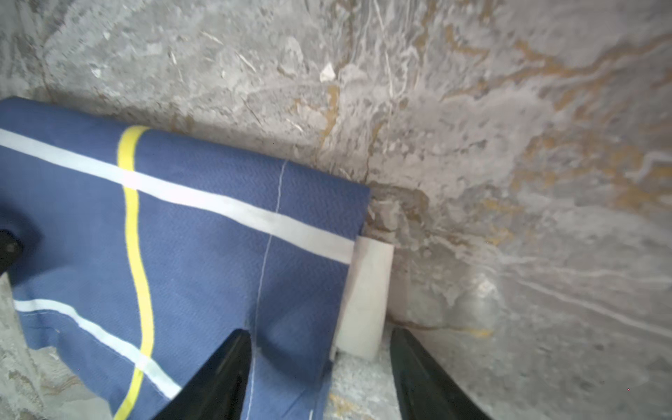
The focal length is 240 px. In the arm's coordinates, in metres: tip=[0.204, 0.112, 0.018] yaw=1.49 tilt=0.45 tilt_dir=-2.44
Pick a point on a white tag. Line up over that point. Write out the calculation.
White tag: pixel (366, 290)
Spot straight below the gripper: (327, 342)
Error right in the image ≈ 0.014 m
Error up in the image ≈ 0.020 m
Image right, in the arm's axes = (cos(yaw), sin(yaw)) = (cos(1.49), sin(1.49)) = (0.081, 0.997)
Image up, in the arm's axes = (-sin(yaw), cos(yaw)) = (-0.997, 0.081)
Move = error right * image right + error up * image up = 0.014 * (0.081, 0.997) + 0.020 * (-0.997, 0.081) = (-0.019, 0.016) m
Goal = tip + move = (0.204, 0.112) + (-0.019, 0.016) = (0.185, 0.128) m
Length of the move = sqrt((-0.019)^2 + 0.016^2) = 0.025 m
Already lined up (within 0.02 m)? 0.025 >= 0.02, so no
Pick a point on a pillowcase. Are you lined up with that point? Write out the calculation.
Pillowcase: pixel (199, 255)
Spot straight below the gripper: (327, 342)
Error right in the image ≈ -0.058 m
Error up in the image ≈ 0.029 m
Image right, in the arm's axes = (cos(yaw), sin(yaw)) = (cos(1.49), sin(1.49)) = (0.081, 0.997)
Image up, in the arm's axes = (-sin(yaw), cos(yaw)) = (-0.997, 0.081)
Move = error right * image right + error up * image up = -0.058 * (0.081, 0.997) + 0.029 * (-0.997, 0.081) = (-0.034, -0.055) m
Goal = tip + move = (0.204, 0.112) + (-0.034, -0.055) = (0.170, 0.057) m
Length of the move = sqrt((-0.034)^2 + (-0.055)^2) = 0.065 m
Lined up (within 0.02 m)? 0.065 >= 0.02, so no
